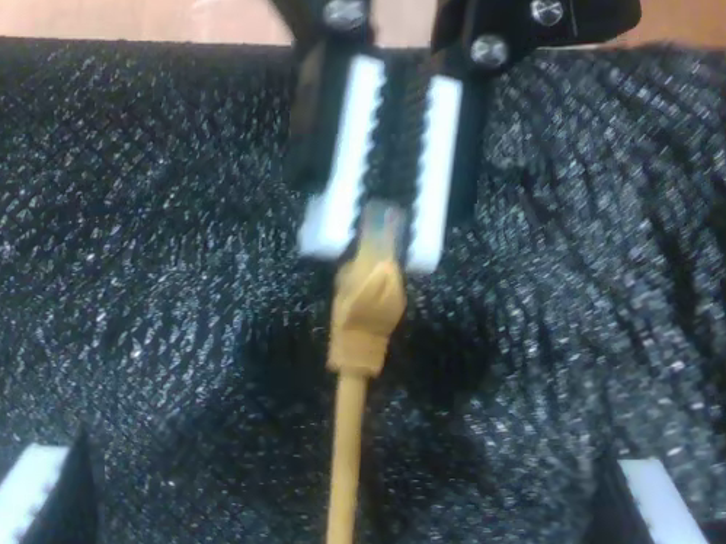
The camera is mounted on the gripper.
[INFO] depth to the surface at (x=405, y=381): 439 mm
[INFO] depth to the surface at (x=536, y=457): 432 mm
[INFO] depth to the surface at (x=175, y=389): 438 mm
